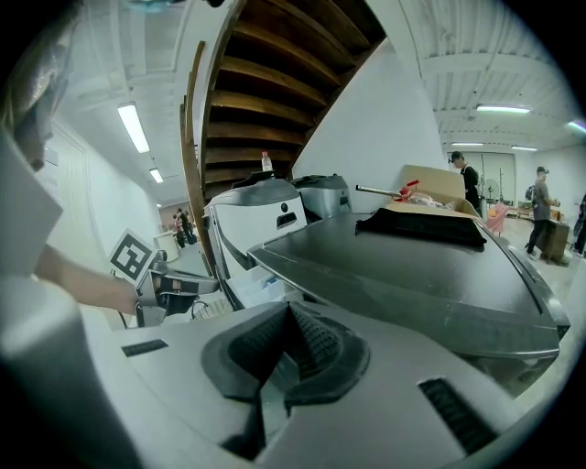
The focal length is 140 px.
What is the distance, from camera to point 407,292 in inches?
5.15

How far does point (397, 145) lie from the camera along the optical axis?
38.29 inches

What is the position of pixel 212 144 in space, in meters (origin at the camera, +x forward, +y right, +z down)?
(1.062, -0.752, -0.832)

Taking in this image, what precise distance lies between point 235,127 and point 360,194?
1435 mm

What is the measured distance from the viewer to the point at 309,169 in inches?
67.85

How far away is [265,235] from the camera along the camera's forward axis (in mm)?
675

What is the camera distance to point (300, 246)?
34.3cm

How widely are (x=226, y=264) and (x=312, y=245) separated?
2.208 ft

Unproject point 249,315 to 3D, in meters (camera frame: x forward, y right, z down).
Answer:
(0.081, -0.029, 0.055)

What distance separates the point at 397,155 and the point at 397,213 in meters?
1.046

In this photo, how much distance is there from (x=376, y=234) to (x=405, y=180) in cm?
116.2

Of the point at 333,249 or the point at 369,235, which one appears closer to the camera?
the point at 333,249

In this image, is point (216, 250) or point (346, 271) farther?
point (216, 250)

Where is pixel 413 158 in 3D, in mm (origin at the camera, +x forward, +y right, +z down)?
(928, 1087, -670)

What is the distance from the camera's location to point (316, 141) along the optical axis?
1.500 meters

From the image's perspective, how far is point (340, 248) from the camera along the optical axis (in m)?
0.293

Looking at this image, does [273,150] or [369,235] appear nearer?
[369,235]

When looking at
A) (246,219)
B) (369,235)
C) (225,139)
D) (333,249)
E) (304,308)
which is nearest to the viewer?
(304,308)

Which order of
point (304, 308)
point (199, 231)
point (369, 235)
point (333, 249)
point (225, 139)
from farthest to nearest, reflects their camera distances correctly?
point (199, 231)
point (225, 139)
point (369, 235)
point (333, 249)
point (304, 308)

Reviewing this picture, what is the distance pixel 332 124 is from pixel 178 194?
18.079 feet

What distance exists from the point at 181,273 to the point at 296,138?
1807mm

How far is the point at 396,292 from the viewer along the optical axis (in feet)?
0.449

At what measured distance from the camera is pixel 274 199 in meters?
0.699
